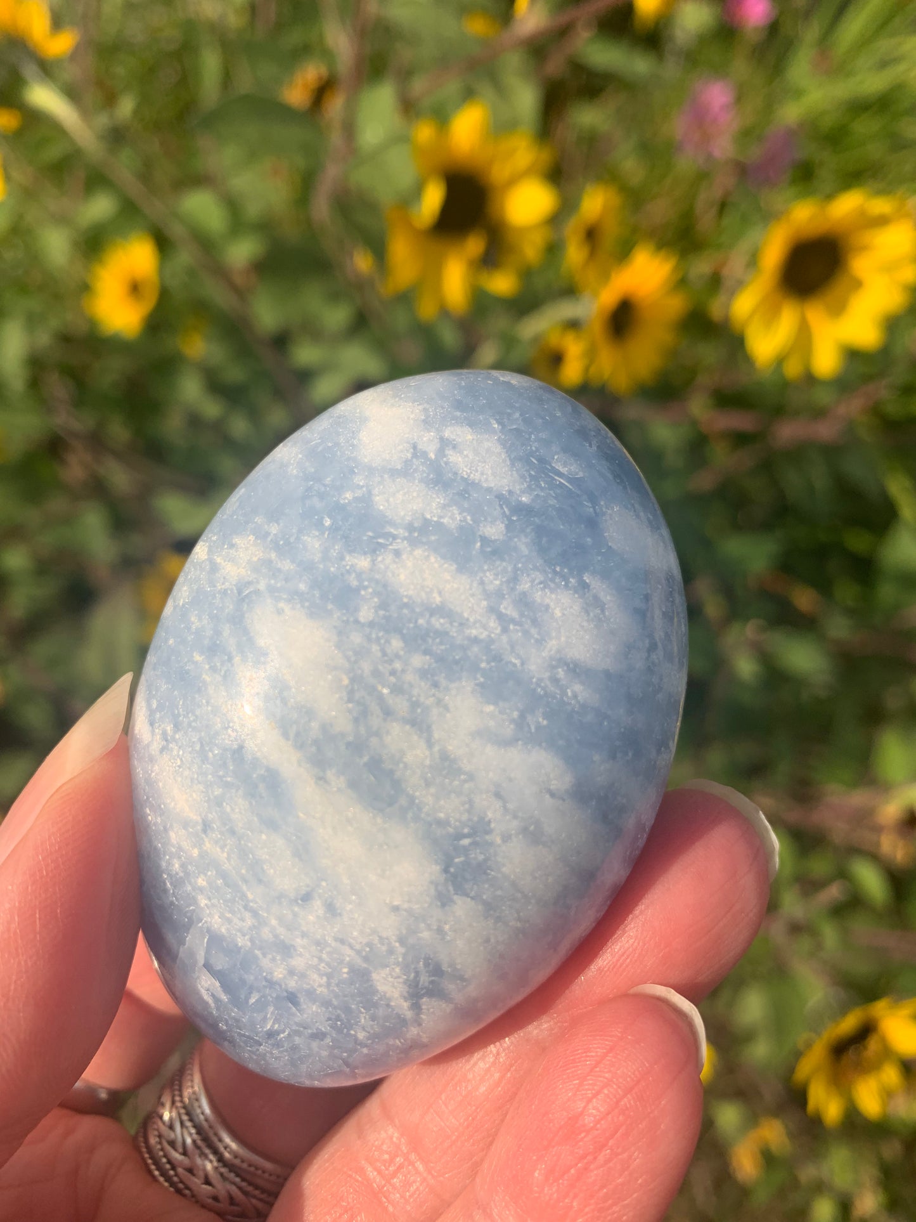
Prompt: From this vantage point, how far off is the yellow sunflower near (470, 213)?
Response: 0.429 m

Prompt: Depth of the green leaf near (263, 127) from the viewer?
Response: 0.379 m

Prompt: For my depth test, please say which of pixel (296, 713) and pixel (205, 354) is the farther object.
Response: Pixel (205, 354)

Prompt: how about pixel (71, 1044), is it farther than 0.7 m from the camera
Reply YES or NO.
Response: NO

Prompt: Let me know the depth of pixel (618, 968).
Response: 0.327 m

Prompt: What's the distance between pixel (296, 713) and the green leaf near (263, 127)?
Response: 0.242 m

